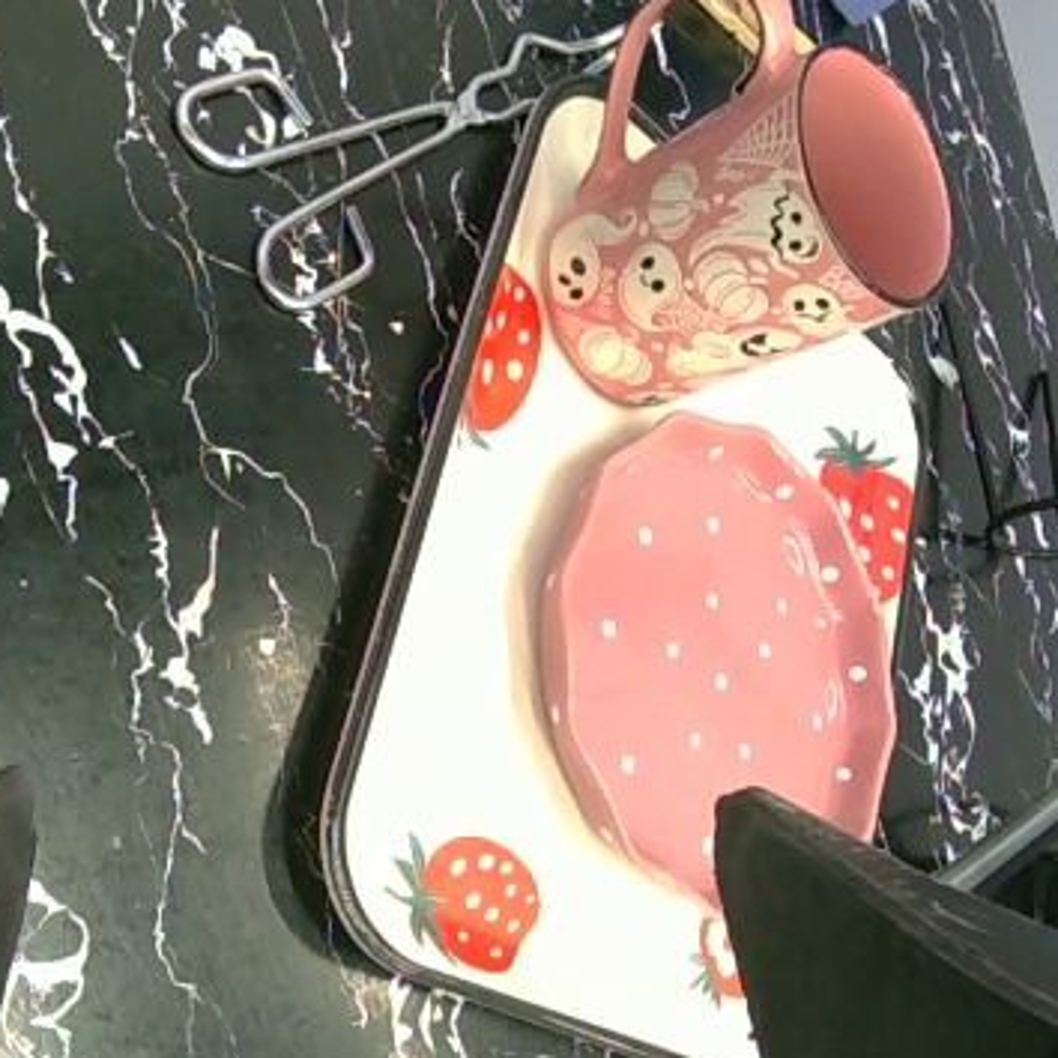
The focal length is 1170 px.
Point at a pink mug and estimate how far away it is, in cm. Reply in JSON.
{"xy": [784, 225], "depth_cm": 35.4}
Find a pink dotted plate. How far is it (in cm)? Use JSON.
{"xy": [718, 661], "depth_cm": 45.9}
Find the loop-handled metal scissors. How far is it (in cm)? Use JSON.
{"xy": [464, 109], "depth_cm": 43.1}
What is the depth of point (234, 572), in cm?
35.5
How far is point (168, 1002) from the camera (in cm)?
32.5
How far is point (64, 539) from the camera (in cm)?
32.5
